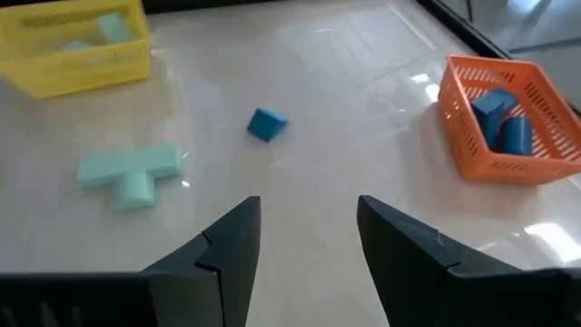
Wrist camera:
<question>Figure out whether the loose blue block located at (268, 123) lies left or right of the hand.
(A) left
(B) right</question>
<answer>A</answer>
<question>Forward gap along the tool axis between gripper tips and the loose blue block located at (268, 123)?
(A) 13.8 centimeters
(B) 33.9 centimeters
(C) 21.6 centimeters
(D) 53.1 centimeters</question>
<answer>C</answer>
